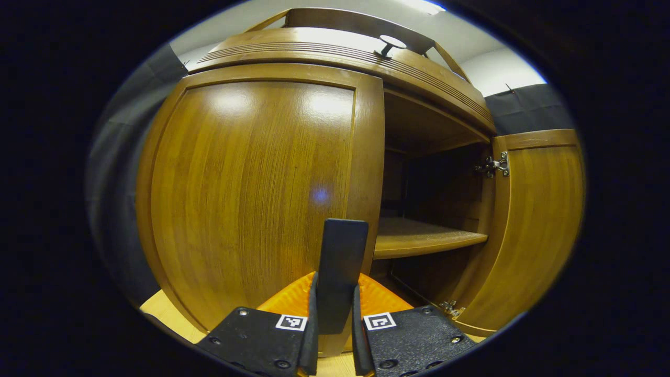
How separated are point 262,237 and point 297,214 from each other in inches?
1.68

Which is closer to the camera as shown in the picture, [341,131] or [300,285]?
[300,285]

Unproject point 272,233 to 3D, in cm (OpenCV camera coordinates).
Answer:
(-5.6, 4.4, 14.2)

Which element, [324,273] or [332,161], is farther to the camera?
[332,161]

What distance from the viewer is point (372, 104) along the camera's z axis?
0.516 ft

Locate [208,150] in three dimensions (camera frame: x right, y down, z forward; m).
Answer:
(-0.131, -0.048, 0.134)

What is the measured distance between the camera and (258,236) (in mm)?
140

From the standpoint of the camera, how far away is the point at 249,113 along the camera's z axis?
0.142 metres

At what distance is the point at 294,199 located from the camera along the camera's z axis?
0.146 m

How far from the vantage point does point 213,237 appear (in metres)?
0.133

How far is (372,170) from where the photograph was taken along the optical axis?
0.154m

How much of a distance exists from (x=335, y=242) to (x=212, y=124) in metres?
0.184

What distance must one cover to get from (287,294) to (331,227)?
2.56 inches

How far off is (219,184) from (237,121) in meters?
0.075

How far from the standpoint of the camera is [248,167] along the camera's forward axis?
0.141 m

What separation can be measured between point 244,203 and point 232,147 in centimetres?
6.4

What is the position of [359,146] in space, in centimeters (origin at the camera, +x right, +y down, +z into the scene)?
(2.5, -4.8, 15.4)

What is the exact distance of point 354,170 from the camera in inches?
6.01

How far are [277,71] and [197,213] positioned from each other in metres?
0.204

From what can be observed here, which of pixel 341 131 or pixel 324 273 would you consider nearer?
pixel 324 273

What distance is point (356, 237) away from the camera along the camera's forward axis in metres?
0.113
